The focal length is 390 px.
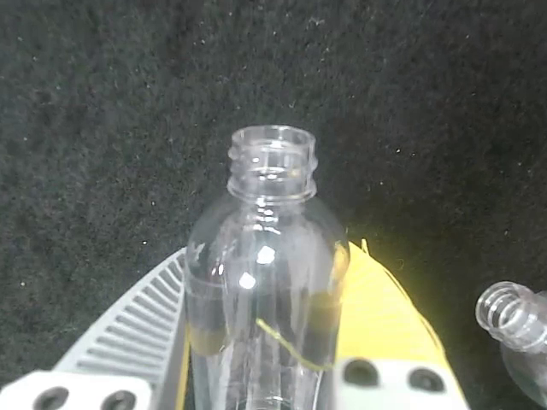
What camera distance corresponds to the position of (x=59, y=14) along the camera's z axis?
4.99 inches

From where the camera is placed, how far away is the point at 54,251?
138 mm

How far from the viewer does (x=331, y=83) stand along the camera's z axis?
0.432 feet

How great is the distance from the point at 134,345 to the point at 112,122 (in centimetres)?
7.8

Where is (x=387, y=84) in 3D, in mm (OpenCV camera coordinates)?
(42, -39, 132)

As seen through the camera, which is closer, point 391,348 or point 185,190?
point 391,348

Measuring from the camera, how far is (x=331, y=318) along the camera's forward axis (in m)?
0.10

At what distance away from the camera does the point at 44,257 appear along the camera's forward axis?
13.8 cm

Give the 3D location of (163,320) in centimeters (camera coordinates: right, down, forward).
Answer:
(-2.4, 2.9, 9.4)

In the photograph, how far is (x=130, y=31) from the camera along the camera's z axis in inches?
5.03

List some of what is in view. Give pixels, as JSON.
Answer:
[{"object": "clear bottle", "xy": [263, 283]}]

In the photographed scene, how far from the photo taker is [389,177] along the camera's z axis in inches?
5.38

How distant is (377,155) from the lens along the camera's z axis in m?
0.14

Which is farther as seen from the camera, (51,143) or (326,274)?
(51,143)

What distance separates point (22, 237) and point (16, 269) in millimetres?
12

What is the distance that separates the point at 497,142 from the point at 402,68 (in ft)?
0.14

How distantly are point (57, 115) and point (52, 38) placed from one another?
0.03 metres
